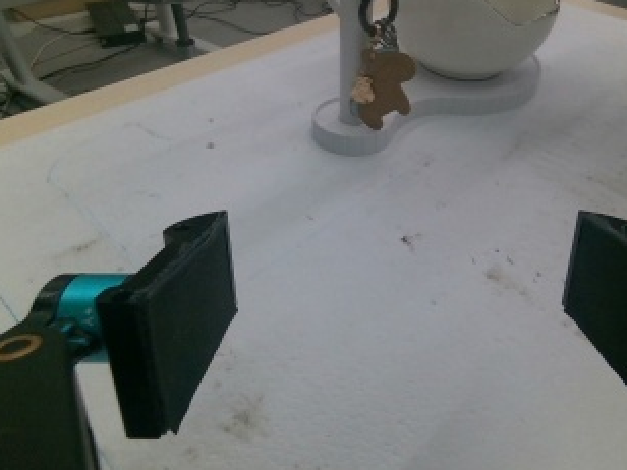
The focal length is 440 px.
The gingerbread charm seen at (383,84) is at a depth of 283mm.
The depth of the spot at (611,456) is 161mm.
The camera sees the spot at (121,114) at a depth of 348mm.
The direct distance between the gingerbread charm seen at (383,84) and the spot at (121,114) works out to 202mm.
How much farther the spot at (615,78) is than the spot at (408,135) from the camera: 71mm.
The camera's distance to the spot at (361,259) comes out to 237mm.
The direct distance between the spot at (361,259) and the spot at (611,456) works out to 139mm.
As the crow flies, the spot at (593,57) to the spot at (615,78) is 49mm.
